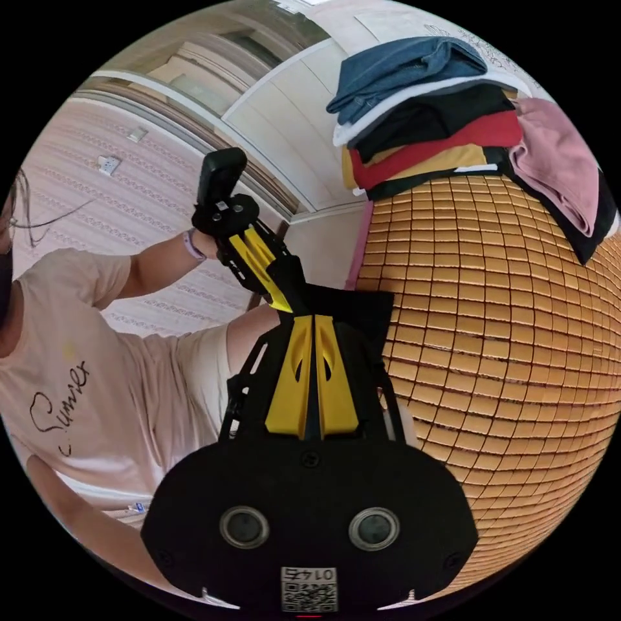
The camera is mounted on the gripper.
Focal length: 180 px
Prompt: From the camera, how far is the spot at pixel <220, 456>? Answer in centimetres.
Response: 4.3

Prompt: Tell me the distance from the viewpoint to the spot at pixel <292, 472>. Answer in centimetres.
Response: 4.1

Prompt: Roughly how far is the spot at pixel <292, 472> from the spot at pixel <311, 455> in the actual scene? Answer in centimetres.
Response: 0.8

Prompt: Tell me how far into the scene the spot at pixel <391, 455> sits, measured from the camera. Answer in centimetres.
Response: 4.3

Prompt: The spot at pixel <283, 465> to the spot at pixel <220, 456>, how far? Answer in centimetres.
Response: 2.1

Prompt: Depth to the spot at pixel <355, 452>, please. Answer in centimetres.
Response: 4.5

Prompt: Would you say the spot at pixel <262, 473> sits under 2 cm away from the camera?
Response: no

